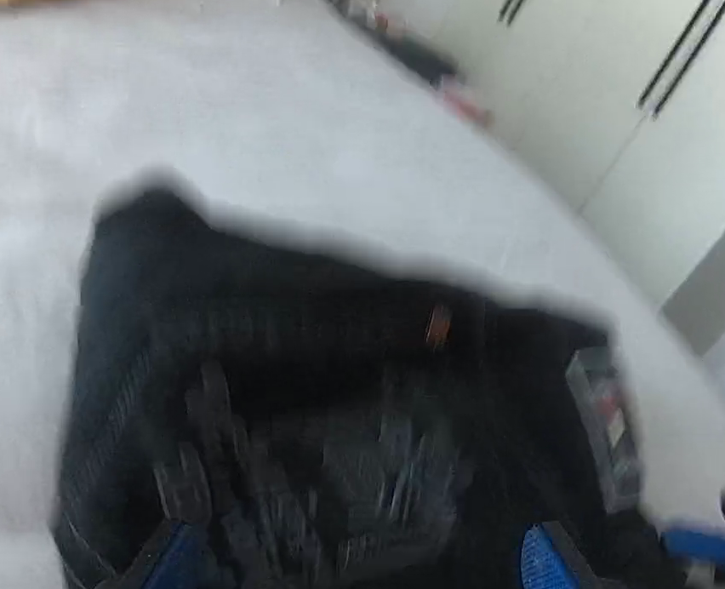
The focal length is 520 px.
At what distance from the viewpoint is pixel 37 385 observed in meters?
0.184

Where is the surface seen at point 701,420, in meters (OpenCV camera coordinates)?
(0.332, 0.107, 0.428)

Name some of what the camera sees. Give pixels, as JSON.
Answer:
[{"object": "black jeans", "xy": [324, 456]}]

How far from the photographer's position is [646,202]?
128.3 cm

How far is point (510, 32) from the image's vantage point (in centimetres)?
172.1

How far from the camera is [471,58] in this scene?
6.181ft

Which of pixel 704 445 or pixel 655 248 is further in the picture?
pixel 655 248

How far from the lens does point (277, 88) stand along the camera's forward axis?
0.577m

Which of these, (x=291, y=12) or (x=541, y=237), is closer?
(x=541, y=237)

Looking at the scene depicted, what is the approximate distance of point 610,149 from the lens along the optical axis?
138.5 centimetres

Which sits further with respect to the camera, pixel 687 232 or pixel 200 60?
pixel 687 232

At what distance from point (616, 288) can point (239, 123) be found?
0.432m

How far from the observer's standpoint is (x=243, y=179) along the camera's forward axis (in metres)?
0.372

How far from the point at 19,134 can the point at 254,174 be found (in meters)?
0.184

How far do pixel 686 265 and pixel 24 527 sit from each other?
4.627ft

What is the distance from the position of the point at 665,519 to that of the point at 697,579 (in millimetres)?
86

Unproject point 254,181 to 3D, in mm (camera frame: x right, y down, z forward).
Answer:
(-77, -84, 375)

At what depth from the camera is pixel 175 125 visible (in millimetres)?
406
